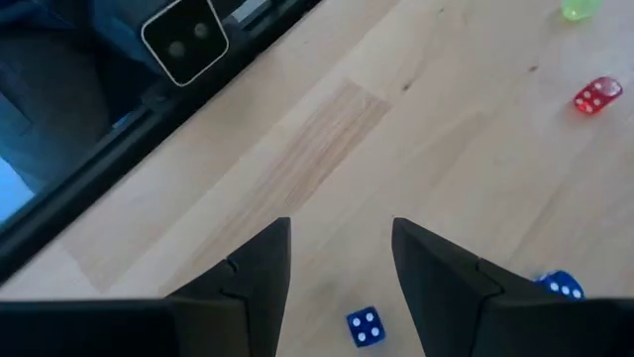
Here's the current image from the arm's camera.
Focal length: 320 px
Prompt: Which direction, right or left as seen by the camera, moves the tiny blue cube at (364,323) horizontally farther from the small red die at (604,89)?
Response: left

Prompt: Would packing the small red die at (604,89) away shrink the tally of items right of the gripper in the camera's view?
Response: yes

